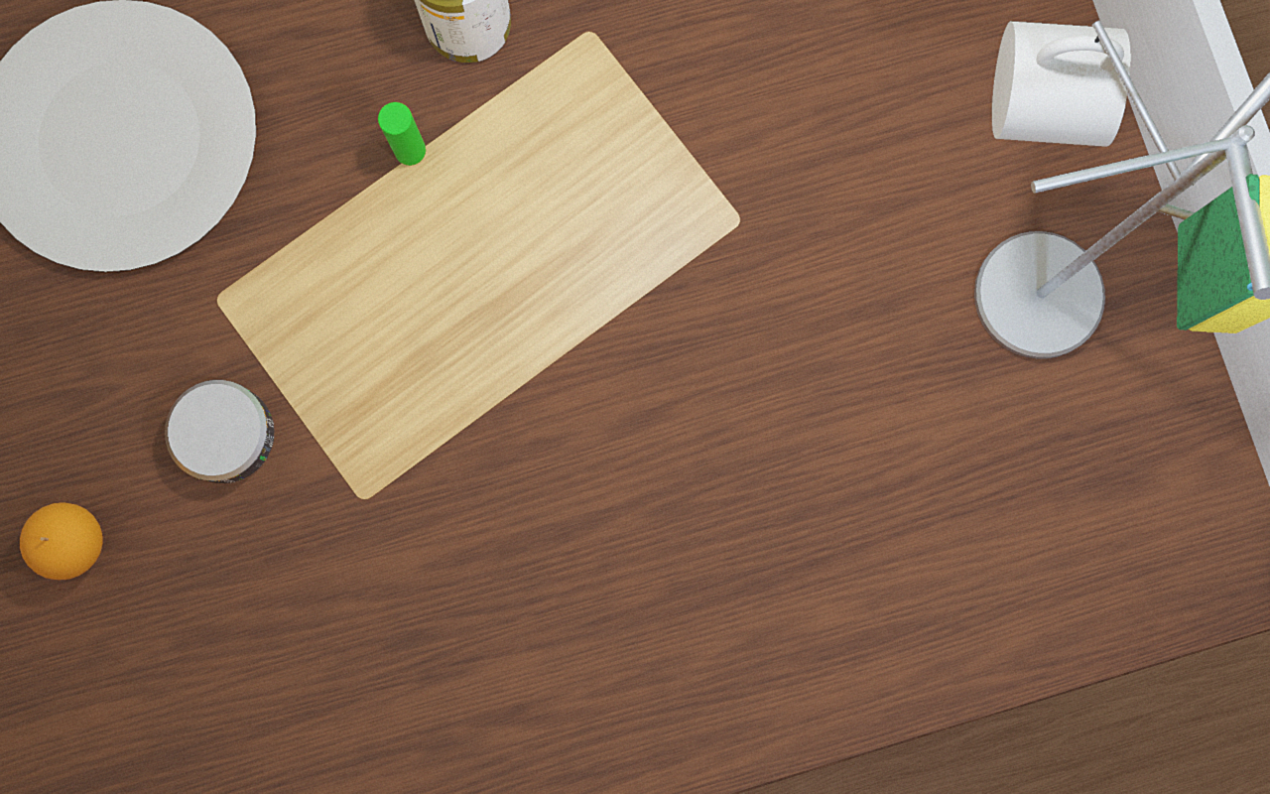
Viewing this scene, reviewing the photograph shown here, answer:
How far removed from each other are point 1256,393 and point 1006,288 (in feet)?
0.731

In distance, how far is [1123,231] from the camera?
100.9 centimetres

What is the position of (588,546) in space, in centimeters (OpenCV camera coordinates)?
(-3.9, 12.7, 119.9)

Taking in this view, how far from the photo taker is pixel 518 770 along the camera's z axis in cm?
117.1

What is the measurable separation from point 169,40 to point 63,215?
182 millimetres

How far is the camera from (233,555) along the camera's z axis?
1.198 meters

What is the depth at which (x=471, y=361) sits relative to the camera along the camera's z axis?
122.2cm

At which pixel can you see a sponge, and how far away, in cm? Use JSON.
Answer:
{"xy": [1219, 265], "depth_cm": 83.5}

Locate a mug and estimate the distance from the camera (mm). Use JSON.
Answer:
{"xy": [1059, 84], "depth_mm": 944}

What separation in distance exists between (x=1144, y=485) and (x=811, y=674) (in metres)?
0.329

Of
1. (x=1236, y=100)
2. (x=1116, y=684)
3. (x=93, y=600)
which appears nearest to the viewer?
(x=1236, y=100)

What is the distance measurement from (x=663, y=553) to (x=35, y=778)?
21.76 inches

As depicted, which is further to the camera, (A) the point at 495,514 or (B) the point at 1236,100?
(A) the point at 495,514

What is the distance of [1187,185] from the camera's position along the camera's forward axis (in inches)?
35.31

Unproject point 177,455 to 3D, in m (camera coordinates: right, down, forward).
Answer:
(-0.381, 0.048, 1.175)

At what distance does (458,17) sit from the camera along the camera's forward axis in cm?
116.3

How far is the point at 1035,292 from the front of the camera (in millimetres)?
1219

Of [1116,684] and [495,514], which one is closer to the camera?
[495,514]

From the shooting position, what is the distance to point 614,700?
1180mm
